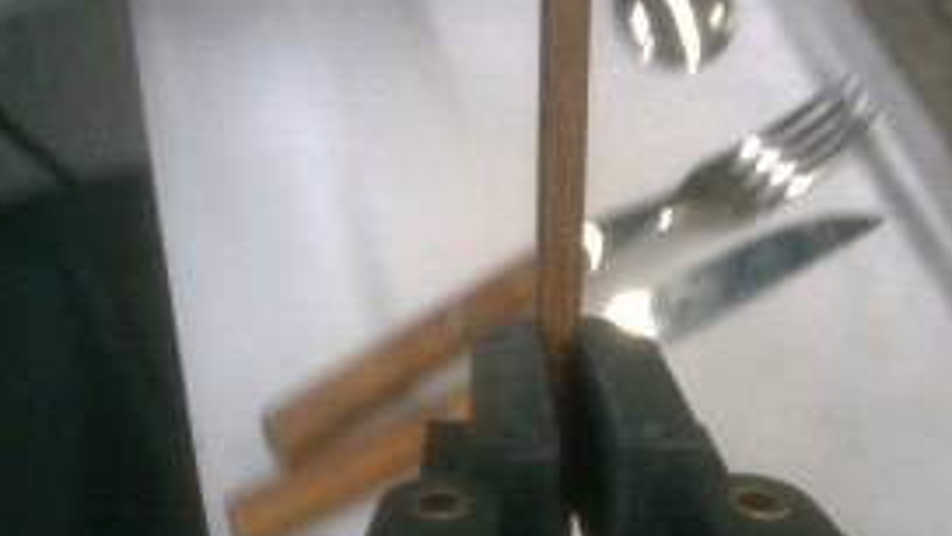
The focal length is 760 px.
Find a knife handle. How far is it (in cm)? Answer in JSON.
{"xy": [362, 460], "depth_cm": 20.2}
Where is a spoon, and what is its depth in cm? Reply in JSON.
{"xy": [673, 1], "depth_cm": 26.2}
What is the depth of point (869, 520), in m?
0.196
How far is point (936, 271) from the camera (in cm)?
22.0
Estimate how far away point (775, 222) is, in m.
0.229
